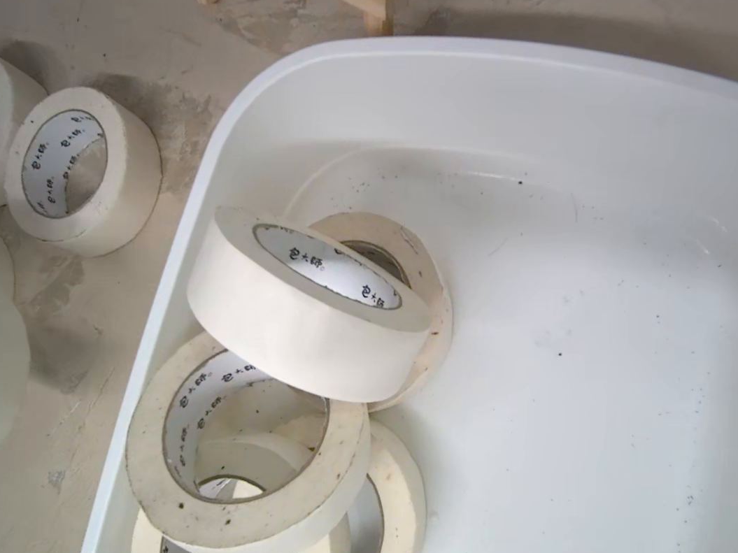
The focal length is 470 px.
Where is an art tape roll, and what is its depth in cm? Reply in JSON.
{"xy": [287, 296], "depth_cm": 18.7}
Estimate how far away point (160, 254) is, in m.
0.38
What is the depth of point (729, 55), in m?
0.30
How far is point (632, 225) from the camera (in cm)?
29.2
